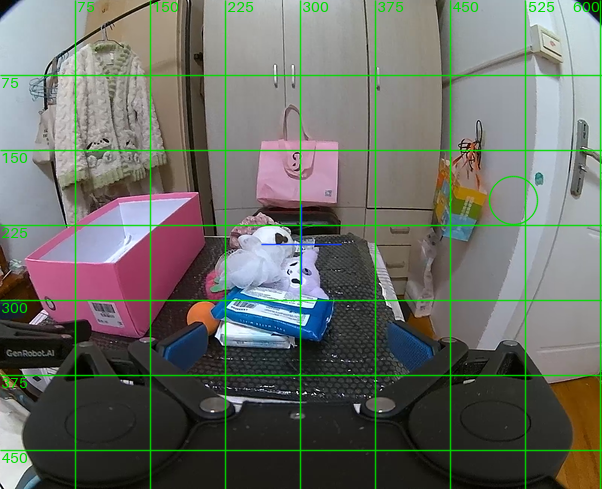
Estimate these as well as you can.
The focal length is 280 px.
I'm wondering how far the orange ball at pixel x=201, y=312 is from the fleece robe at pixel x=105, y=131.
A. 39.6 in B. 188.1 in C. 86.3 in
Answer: A.
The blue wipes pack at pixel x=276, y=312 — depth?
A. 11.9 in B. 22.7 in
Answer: A.
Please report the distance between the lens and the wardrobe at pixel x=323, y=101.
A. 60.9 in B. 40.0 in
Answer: B.
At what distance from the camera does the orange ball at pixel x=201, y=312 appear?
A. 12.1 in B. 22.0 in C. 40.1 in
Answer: A.
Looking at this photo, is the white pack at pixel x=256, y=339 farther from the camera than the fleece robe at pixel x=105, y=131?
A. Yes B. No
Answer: B.
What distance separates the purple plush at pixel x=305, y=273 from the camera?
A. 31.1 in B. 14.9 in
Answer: B.
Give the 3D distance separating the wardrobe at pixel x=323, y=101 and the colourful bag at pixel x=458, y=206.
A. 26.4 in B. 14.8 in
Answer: A.
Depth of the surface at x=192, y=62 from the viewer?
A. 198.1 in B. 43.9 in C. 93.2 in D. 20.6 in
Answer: B.
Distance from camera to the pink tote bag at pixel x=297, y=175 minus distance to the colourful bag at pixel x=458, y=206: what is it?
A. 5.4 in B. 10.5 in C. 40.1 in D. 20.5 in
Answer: B.
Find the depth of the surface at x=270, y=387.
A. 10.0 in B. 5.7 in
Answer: A.
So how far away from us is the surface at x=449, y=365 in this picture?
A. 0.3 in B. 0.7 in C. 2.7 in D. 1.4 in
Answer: C.
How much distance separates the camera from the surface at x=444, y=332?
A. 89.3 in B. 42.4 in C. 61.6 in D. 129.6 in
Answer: B.
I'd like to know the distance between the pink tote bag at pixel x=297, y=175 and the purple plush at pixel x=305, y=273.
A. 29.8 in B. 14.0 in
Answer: A.
